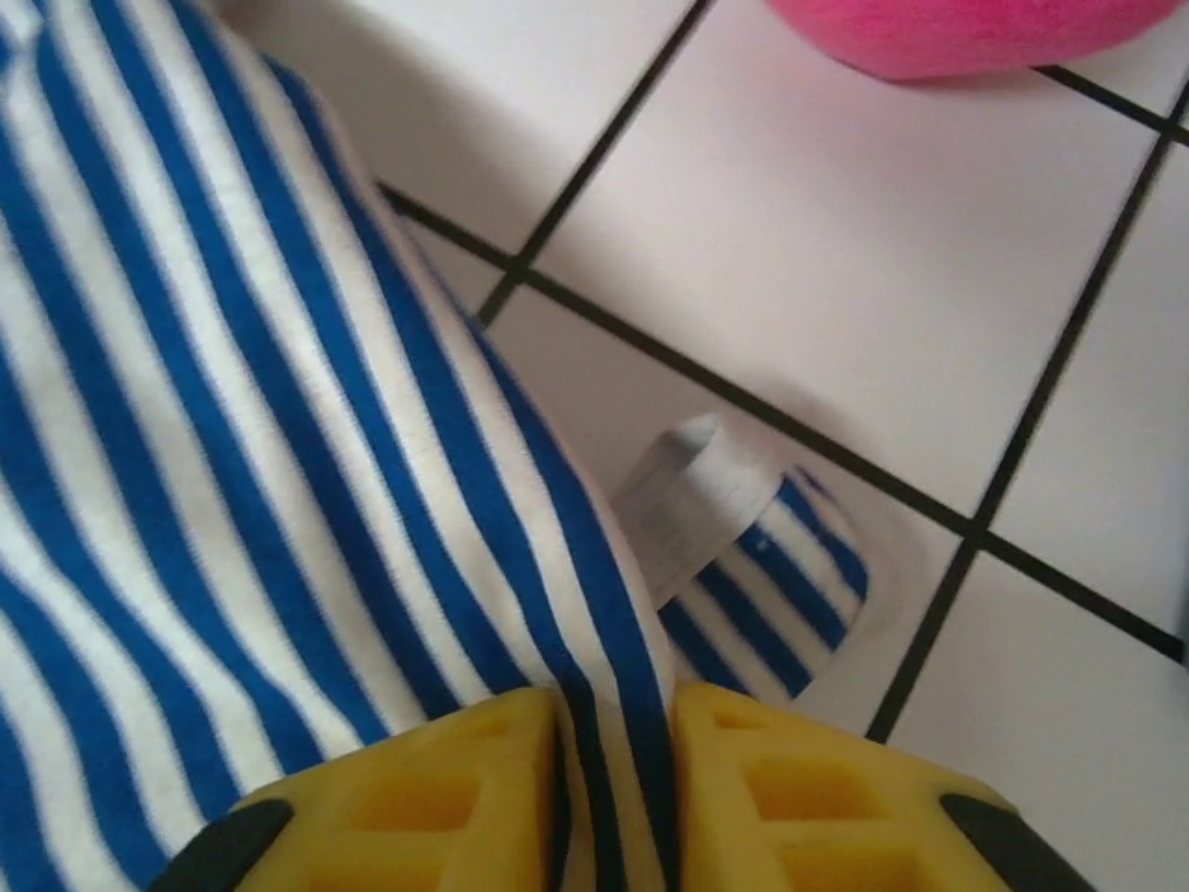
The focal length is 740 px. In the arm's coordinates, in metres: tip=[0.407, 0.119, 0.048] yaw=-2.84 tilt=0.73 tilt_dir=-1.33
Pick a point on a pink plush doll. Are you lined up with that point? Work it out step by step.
Pink plush doll: at (894, 38)
Going straight down, the gripper lands at: (610, 724)
Offset right in the image ≈ 0.055 m
Offset up in the image ≈ 0.116 m
Image right, in the arm's axes = (cos(yaw), sin(yaw)) = (cos(-2.84), sin(-2.84)) = (-0.955, -0.297)
Image up, in the arm's axes = (-sin(yaw), cos(yaw)) = (0.297, -0.955)
Move = offset right × image right + offset up × image up = 0.055 × (-0.955, -0.297) + 0.116 × (0.297, -0.955) = (-0.018, -0.127) m
Goal = tip + move = (0.407, 0.119) + (-0.018, -0.127) = (0.389, -0.008) m
Length of the move = √((-0.018)² + (-0.127)²) = 0.128 m
Lined up (within 0.02 m)? 0.128 ≥ 0.02, so no
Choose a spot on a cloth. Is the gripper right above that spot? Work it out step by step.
Cloth: at (300, 530)
Going straight down, the gripper lands at: (610, 724)
Offset right in the image ≈ -0.045 m
Offset up in the image ≈ 0.028 m
Image right, in the arm's axes = (cos(yaw), sin(yaw)) = (cos(-2.84), sin(-2.84)) = (-0.955, -0.297)
Image up, in the arm's axes = (-sin(yaw), cos(yaw)) = (0.297, -0.955)
Move = offset right × image right + offset up × image up = -0.045 × (-0.955, -0.297) + 0.028 × (0.297, -0.955) = (0.051, -0.013) m
Goal = tip + move = (0.407, 0.119) + (0.051, -0.013) = (0.458, 0.106) m
Length of the move = √(0.051² + (-0.013)²) = 0.053 m
Lined up (within 0.02 m)? 0.053 ≥ 0.02, so no
